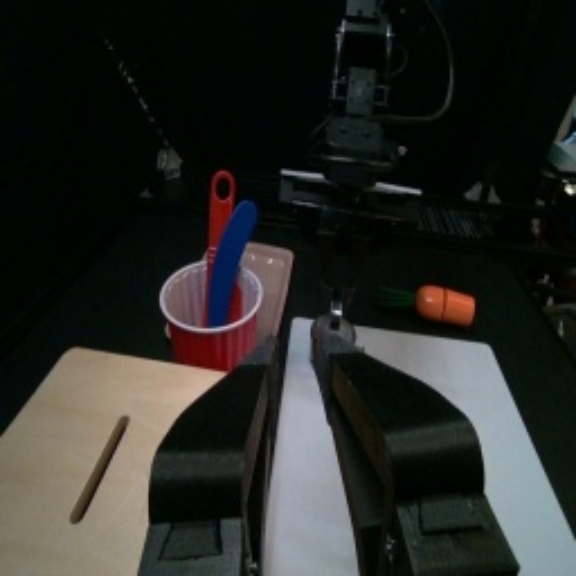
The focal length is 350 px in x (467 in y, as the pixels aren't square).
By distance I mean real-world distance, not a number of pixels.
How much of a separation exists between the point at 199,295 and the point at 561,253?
665 mm

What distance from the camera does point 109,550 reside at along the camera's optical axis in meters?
0.179

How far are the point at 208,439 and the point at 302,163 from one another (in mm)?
763

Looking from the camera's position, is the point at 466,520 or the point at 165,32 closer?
the point at 466,520

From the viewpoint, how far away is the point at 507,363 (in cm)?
45.2

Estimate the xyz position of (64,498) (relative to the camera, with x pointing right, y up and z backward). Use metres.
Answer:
(-0.128, -0.087, -0.196)

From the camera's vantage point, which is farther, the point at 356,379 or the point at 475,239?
the point at 475,239

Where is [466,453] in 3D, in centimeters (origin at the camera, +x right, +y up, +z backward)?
(3.6, -2.5, -7.2)

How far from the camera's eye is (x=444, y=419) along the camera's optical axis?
0.076 m

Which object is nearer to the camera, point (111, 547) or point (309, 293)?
point (111, 547)

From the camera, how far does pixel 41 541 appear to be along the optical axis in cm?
18.1

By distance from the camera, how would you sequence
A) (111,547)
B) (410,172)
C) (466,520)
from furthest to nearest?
(410,172) > (111,547) > (466,520)

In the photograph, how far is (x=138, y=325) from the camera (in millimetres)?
470

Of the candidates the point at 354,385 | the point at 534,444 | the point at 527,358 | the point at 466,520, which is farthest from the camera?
the point at 527,358

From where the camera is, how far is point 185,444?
0.075 metres

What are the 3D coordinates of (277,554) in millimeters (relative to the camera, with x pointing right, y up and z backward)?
(-10, -159, -284)

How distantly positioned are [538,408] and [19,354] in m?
0.621

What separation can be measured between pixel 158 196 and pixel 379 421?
722 millimetres

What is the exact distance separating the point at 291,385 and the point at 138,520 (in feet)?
0.758

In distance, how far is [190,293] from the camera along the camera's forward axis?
366 millimetres

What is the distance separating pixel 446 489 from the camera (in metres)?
0.072

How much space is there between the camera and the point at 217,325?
1.168 ft

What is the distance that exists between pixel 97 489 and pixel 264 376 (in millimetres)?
154
